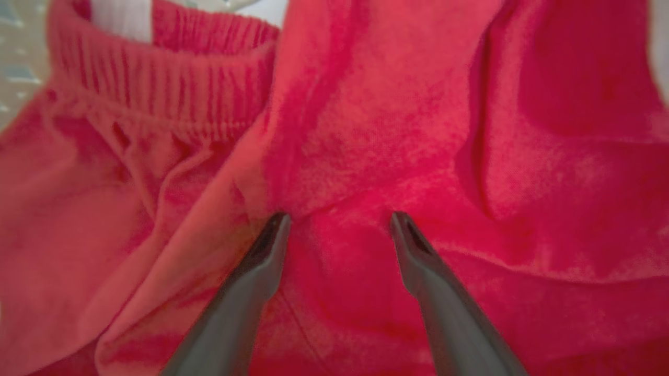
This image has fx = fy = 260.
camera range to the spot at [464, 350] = 6 cm
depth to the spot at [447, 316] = 6 cm
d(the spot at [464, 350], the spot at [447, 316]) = 1 cm
